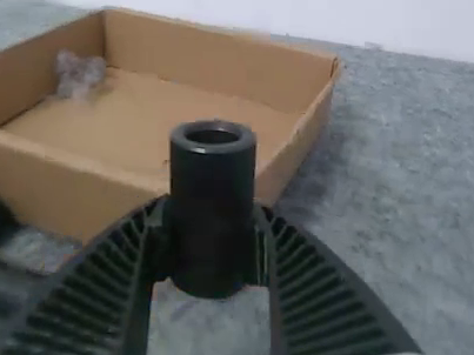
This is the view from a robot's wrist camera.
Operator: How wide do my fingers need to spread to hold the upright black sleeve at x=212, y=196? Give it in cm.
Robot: 2.0 cm
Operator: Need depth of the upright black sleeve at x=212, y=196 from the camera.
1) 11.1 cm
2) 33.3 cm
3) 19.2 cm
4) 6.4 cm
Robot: 1
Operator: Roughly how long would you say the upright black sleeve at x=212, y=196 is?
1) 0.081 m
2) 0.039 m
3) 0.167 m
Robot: 2
